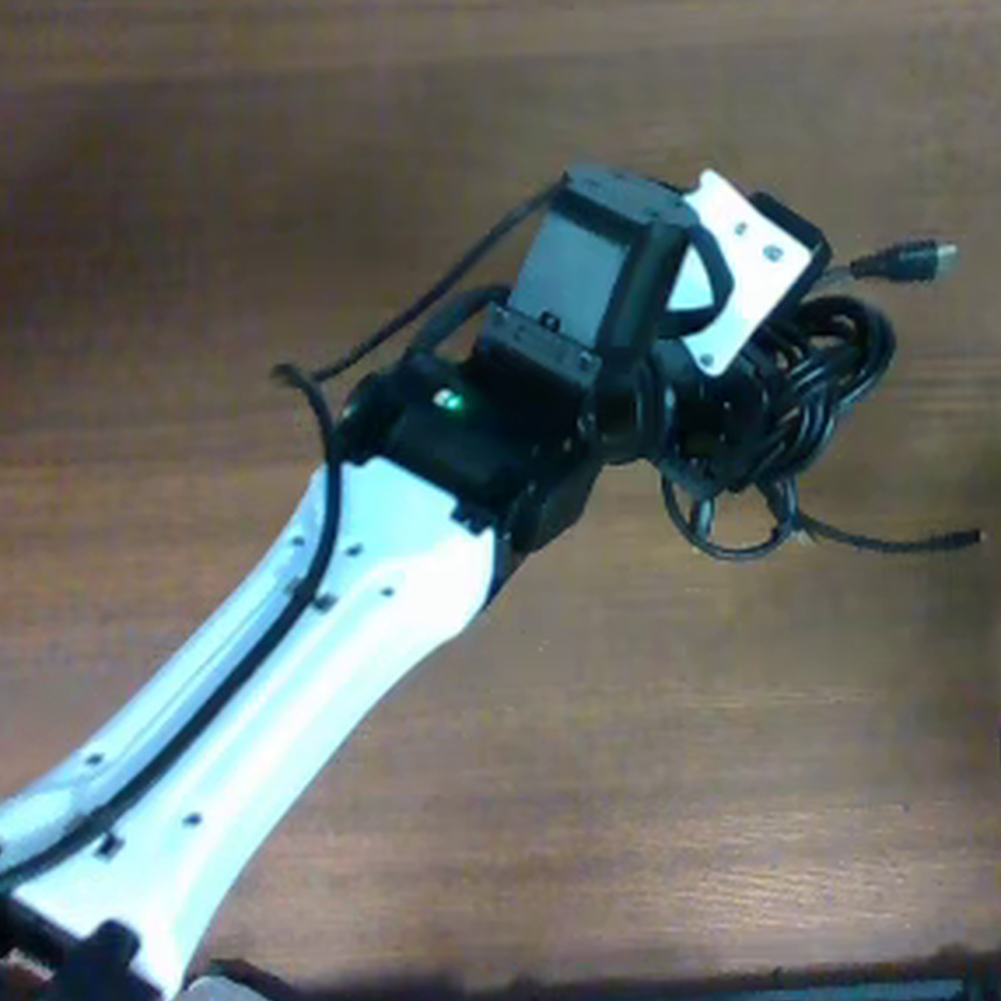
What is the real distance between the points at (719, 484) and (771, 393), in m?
0.050
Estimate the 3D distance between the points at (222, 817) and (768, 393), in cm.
31.8
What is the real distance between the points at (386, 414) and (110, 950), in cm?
20.1
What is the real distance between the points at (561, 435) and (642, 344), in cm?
7.3
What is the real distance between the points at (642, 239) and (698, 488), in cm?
16.3
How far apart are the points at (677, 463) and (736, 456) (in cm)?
3.1
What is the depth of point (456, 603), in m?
0.534
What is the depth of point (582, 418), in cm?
59.8
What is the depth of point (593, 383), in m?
0.593
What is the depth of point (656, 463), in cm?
72.4
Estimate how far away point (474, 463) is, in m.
0.543
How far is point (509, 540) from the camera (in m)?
0.550
